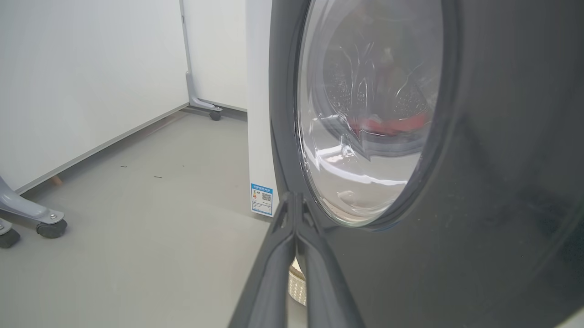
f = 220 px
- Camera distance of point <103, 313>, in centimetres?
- Roughly 36.3 cm from the viewpoint.
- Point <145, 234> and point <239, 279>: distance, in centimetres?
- I'd say 23.1 cm.
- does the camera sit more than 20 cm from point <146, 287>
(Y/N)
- Y.
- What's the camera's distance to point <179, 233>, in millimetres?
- I'd say 509 mm.
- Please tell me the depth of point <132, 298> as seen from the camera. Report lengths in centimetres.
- Roughly 39.4 cm.
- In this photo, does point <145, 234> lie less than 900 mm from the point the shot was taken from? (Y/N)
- Y.
